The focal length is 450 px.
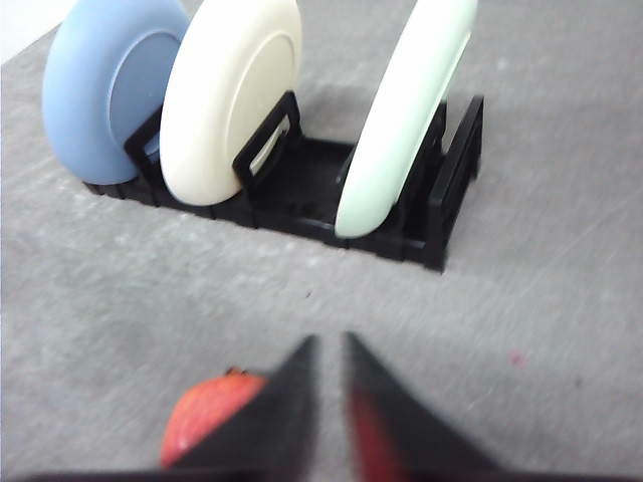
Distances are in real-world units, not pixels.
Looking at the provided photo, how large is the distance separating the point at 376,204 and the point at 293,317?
12.1cm

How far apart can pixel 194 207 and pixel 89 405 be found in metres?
0.191

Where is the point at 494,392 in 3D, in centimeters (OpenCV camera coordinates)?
(10.4, 9.6, 28.8)

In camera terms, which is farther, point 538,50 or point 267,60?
point 538,50

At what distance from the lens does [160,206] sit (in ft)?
1.541

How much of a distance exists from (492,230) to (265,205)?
0.202 meters

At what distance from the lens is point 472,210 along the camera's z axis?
38.5 centimetres

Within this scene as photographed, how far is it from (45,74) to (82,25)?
0.154 ft

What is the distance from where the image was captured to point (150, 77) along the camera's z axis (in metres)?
0.417

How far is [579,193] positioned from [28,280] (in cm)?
50.4

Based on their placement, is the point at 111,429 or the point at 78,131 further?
the point at 78,131

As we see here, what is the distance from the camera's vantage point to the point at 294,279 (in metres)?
0.376

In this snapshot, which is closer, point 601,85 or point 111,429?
point 111,429

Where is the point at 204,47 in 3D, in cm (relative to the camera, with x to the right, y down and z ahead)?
(-8.0, -12.3, 29.1)

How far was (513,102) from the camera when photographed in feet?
1.517

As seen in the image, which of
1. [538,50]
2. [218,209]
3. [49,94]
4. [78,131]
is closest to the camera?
[49,94]

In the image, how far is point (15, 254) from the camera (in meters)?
0.467

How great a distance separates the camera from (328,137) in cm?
48.9

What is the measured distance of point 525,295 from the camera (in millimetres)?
326

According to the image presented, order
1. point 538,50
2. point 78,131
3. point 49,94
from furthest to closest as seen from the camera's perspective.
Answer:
point 538,50 → point 78,131 → point 49,94

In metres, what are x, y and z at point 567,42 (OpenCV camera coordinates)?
(0.264, -0.220, 0.509)

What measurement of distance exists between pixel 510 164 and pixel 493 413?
8.92 inches

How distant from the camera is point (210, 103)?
1.013 ft
